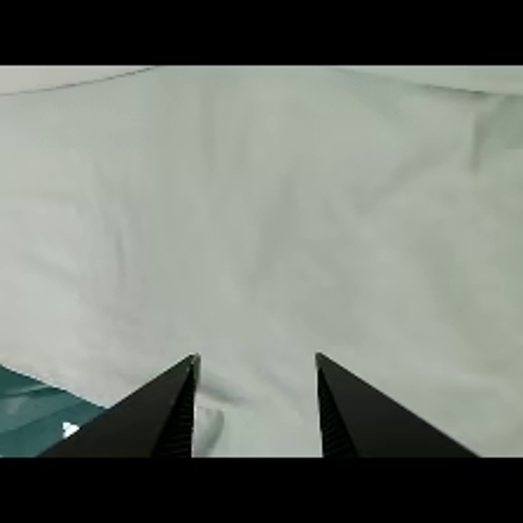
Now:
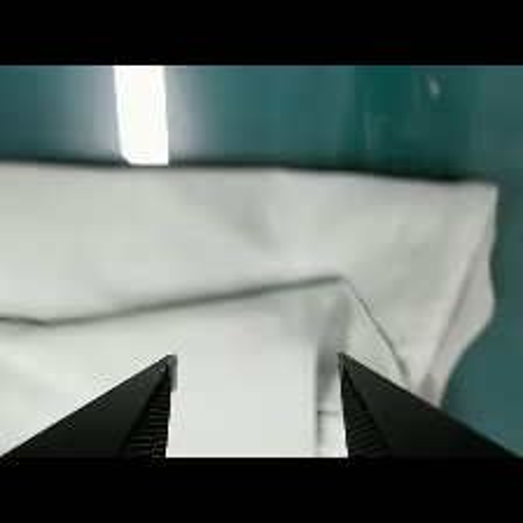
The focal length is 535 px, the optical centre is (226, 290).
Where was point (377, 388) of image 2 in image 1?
on the gripper
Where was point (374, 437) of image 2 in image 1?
on the gripper
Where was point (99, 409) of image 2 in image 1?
on the gripper
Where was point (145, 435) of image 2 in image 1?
on the gripper
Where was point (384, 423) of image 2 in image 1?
on the gripper
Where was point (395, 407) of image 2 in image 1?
on the gripper
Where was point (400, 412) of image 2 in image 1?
on the gripper
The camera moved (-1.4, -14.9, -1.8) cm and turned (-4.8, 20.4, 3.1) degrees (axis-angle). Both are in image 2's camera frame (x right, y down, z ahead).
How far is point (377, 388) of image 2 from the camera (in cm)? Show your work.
In image 1: it moves with the camera, so can't triangulate
Depth by eye ≈ 13.6 cm
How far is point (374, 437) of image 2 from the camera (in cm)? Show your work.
In image 1: it moves with the camera, so can't triangulate
Depth by eye ≈ 13.1 cm
